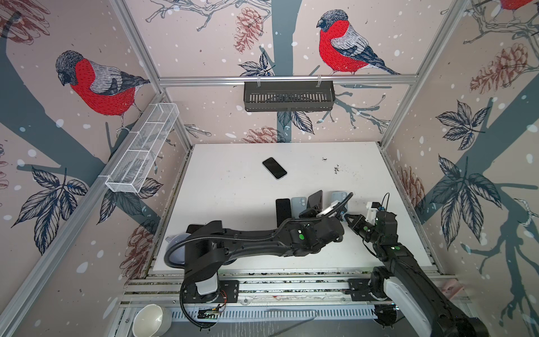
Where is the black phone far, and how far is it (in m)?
(277, 170), 1.147 m
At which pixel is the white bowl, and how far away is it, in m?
(151, 321), 0.685 m
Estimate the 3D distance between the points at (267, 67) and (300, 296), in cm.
96.2
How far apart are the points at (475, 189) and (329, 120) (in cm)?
69.8
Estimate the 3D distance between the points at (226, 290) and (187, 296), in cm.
13.6
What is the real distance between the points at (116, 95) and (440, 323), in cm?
113.1
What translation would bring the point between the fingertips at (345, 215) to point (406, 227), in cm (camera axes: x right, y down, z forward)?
29.2, 6.4, 5.0
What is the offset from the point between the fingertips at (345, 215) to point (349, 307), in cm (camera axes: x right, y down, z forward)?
-4.2, 27.7, -16.1
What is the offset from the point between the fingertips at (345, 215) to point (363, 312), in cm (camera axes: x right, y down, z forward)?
0.3, 28.9, -17.1
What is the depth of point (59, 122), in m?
0.550
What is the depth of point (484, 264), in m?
0.659
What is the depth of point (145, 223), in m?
0.883
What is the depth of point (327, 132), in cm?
124.3
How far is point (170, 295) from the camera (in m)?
0.747
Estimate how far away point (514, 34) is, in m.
0.566
